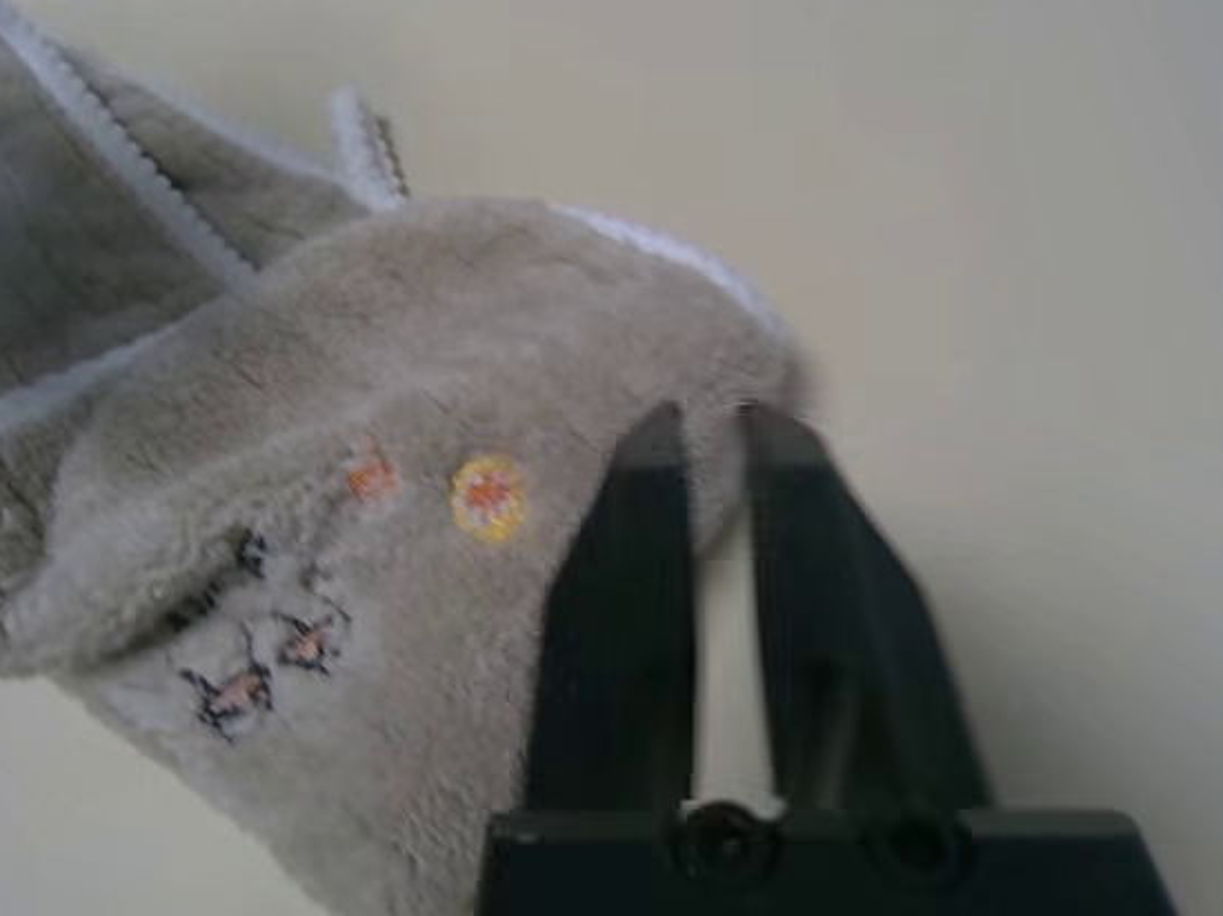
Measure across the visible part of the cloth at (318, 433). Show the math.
Actual size: about 12.6 cm
Opposite edges: (174, 769), (417, 203)
Size in pixels = sqrt((417 - 174)^2 + (769 - 203)^2) = 616 px
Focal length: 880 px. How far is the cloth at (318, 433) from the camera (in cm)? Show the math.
Depth = focal length * actual size / size in pixels = 880 * 12.6 / 616 = 18.0 cm
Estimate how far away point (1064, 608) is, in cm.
19.9
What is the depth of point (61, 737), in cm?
20.2
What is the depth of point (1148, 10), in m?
0.24
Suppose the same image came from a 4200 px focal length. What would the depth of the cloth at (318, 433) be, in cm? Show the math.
Depth = focal length * actual size / size in pixels = 4200 * 12.6 / 616 = 85.9 cm
